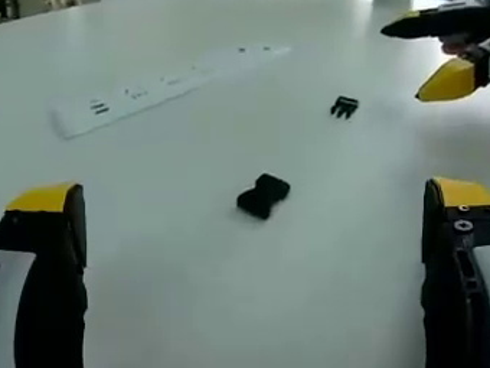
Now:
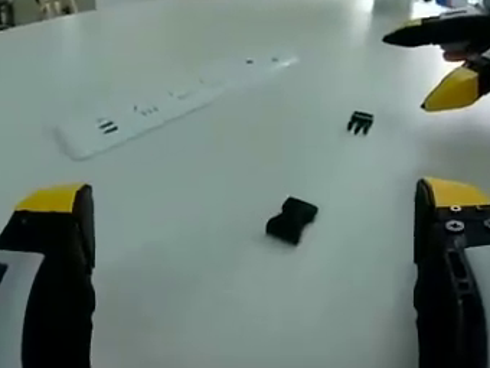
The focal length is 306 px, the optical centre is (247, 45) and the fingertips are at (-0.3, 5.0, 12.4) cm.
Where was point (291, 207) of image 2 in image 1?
[264, 183]
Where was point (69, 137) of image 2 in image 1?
[63, 118]
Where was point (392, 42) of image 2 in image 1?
[391, 34]
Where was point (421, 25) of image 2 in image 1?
[419, 16]
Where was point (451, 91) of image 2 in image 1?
[446, 81]
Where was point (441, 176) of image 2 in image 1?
[447, 175]
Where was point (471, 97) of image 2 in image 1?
[467, 88]
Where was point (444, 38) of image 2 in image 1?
[442, 30]
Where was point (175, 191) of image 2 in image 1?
[157, 167]
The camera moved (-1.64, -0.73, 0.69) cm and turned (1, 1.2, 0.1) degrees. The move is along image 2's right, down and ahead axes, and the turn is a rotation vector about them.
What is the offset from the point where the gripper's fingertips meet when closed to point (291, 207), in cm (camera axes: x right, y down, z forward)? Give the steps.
Same point in image 1: (264, 183)
Lens distortion: too large to triangulate
Depth ≈ 15.4 cm
Right of the camera ≈ 2.5 cm
Down from the camera ≈ 9.1 cm
From the fingertips = (right, down, depth) - fingertips = (2.5, 9.1, 15.4) - (-0.3, 5.0, 12.4) = (2.8, 4.1, 3.0) cm
Between the fingers? no
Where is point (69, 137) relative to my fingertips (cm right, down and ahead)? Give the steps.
Same point in image 1: (63, 118)
Lens distortion: too large to triangulate
Depth ≈ 21.5 cm
Right of the camera ≈ -14.7 cm
Down from the camera ≈ 7.7 cm
From the fingertips = (right, down, depth) - fingertips = (-14.7, 7.7, 21.5) - (-0.3, 5.0, 12.4) = (-14.4, 2.7, 9.1) cm
Between the fingers? no
